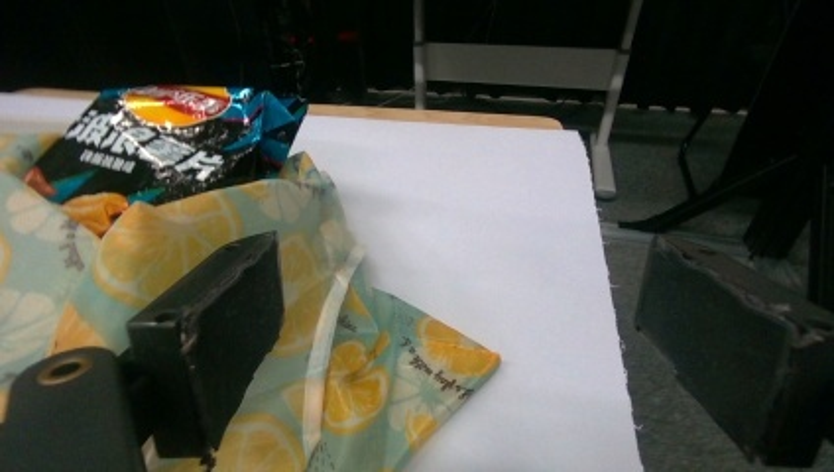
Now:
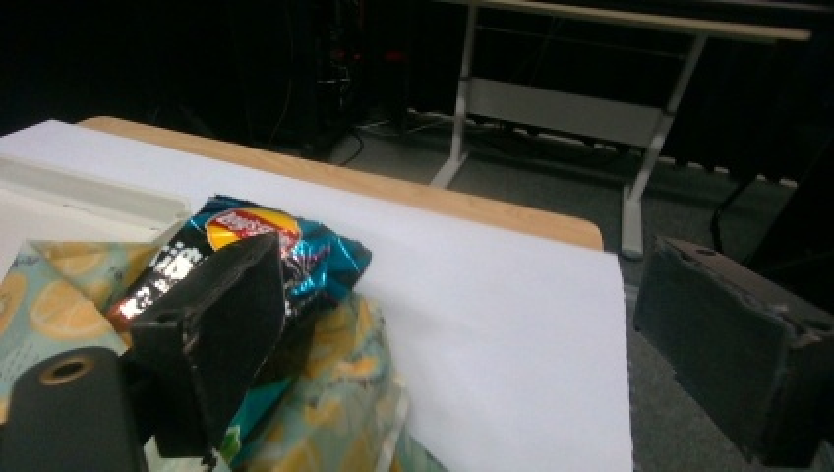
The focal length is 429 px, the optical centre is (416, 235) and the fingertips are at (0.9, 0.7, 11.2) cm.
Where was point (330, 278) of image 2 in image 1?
[266, 137]
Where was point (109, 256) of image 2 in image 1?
[14, 138]
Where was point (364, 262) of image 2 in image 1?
[302, 113]
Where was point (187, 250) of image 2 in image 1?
[102, 116]
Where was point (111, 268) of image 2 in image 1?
[17, 147]
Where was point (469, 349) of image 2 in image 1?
[432, 217]
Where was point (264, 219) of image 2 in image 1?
[189, 88]
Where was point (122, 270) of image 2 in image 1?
[30, 147]
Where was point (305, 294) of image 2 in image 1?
[239, 149]
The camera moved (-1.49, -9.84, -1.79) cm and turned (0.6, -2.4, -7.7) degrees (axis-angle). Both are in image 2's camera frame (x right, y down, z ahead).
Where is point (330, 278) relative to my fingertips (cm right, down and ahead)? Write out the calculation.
Match in image 1: (266, 137)
Lens distortion: small
Without the rotation = (266, 137) rotated by (-0.6, 2.4, 7.7) degrees = (300, 125)
Disparity in y = 125 - 278 = -153 px
Pixels from centre = 125 - 235 = -110 px
Depth = (focal length * move down - pixels from centre * move ahead) / disparity = (429 * (-9.84) - (-110) * (-1.79)) / (-153) = (-4221.36 - 196.9) / (-153) = -4418.26 / (-153) = 28.9 cm
Right of the camera = (x - centre x) * depth / focal length = (330 - 416) * 28.9 / 429 = -5.8 cm
Down from the camera = (y - centre y) * depth / focal length = (278 - 235) * 28.9 / 429 = 2.9 cm
From the fingertips = (right, down, depth) - fingertips = (-5.8, 2.9, 28.9) - (0.9, 0.7, 11.2) = (-6.7, 2.2, 17.7) cm
Between the fingers? no
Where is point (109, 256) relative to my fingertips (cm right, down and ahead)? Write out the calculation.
Match in image 1: (14, 138)
Lens distortion: small
Without the rotation = (14, 138) rotated by (-0.6, 2.4, 7.7) degrees = (63, 96)
Disparity in y = 96 - 256 = -160 px
Pixels from centre = 96 - 235 = -139 px
Depth = (focal length * move down - pixels from centre * move ahead) / disparity = (429 * (-9.84) - (-139) * (-1.79)) / (-160) = (-4221.36 - 248.81) / (-160) = -4470.17 / (-160) = 27.9 cm
Right of the camera: about -20.2 cm
Down from the camera: about 1.4 cm
From the fingertips = (right, down, depth) - fingertips = (-20.2, 1.4, 27.9) - (0.9, 0.7, 11.2) = (-21.1, 0.7, 16.7) cm
Between the fingers? no
